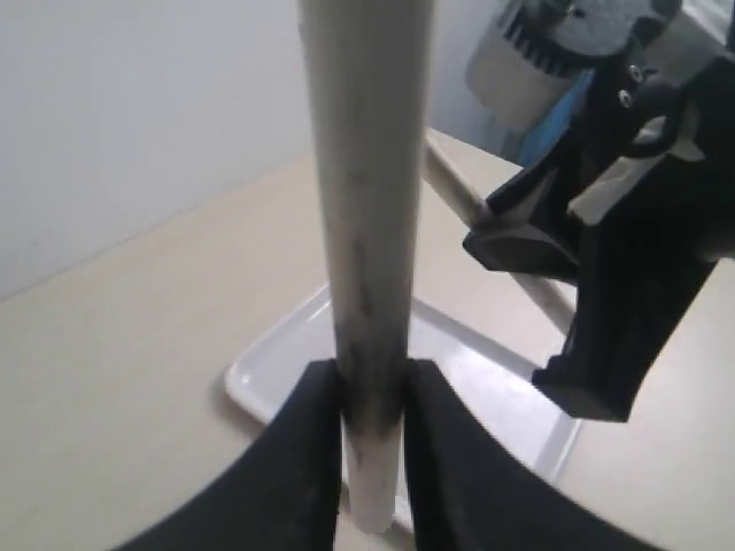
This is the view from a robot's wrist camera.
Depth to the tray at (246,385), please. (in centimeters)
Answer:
45.7 cm
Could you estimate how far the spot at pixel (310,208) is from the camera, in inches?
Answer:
26.4 in
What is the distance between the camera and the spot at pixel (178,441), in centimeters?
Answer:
41.4 cm
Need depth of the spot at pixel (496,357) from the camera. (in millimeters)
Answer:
510 mm
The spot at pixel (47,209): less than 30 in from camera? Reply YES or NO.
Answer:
YES
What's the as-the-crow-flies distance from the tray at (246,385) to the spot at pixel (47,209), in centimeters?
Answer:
23.7 cm
